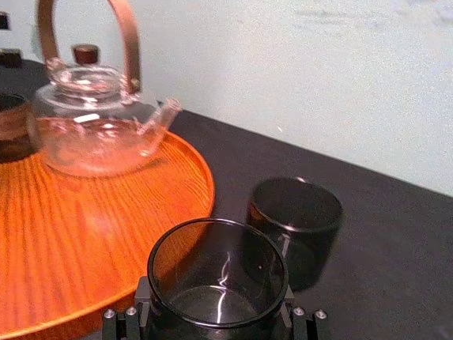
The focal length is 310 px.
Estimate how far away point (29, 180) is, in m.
0.321
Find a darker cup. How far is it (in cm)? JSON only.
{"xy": [299, 215], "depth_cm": 25.5}
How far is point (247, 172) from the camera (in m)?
0.361
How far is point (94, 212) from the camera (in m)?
0.283
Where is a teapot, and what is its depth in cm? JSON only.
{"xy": [100, 125], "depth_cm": 30.1}
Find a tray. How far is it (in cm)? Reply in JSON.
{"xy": [53, 247], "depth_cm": 24.3}
